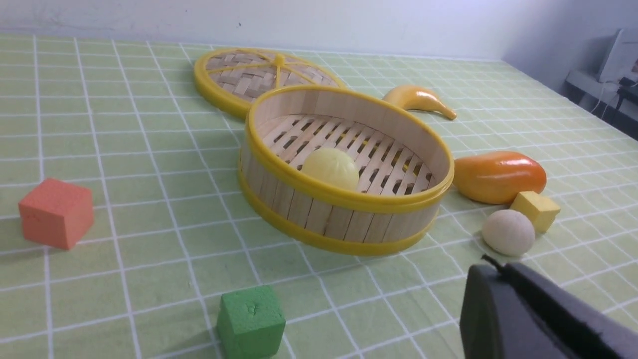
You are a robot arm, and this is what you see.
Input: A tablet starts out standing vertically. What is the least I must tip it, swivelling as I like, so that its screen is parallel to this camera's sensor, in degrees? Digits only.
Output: 34
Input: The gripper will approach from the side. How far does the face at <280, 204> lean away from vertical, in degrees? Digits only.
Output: 2
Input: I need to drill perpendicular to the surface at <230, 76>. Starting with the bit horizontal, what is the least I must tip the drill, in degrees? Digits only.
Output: 76
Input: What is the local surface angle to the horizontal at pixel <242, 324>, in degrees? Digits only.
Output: 4
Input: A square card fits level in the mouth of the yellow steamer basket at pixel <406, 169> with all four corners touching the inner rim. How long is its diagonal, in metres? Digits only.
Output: 0.213
